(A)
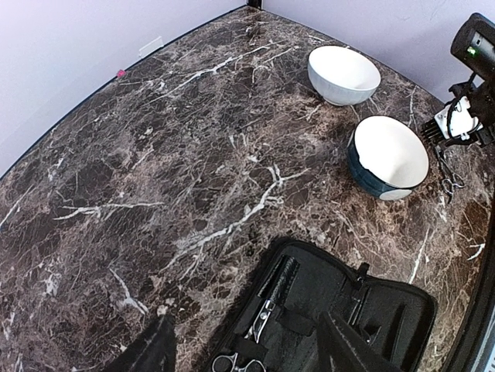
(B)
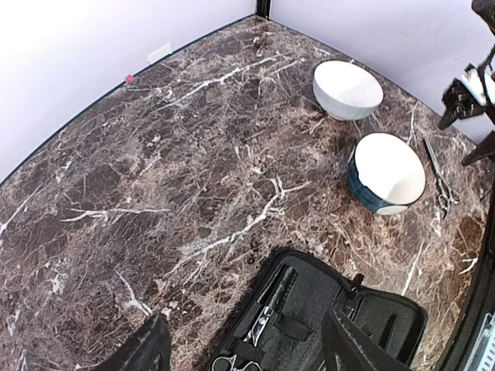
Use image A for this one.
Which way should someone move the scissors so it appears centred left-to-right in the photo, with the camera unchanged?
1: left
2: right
1
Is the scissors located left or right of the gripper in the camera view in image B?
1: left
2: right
2
